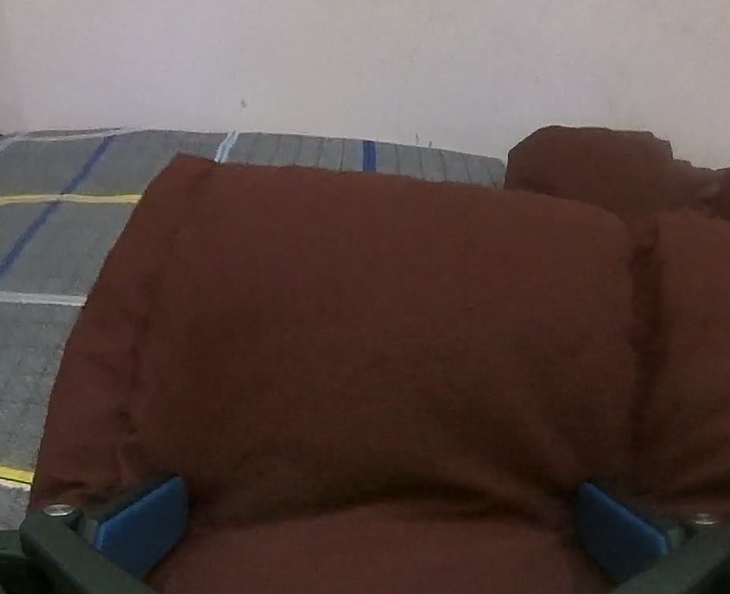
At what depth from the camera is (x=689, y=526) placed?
0.090 meters

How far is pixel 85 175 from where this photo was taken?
39.0 centimetres

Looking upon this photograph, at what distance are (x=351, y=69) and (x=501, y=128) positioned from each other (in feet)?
0.398

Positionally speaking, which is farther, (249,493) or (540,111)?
(540,111)

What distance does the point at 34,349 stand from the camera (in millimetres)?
242

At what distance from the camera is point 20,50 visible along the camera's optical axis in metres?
0.426

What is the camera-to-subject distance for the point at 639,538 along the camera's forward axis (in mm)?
99

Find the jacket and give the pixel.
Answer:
[392,351]

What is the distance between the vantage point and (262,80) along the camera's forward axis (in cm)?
43.5

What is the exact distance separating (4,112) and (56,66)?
0.253 feet

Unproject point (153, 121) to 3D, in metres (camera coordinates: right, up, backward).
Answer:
(-0.177, 0.149, -0.459)

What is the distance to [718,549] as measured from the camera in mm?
78

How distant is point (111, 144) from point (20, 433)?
0.301 meters

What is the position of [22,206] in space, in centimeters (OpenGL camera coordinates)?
(-23.7, 6.7, -35.7)

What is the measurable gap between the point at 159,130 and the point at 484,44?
0.264 metres

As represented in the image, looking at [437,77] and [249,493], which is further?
[437,77]

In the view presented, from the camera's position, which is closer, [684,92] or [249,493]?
[249,493]

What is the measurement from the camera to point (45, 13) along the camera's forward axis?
1.341ft
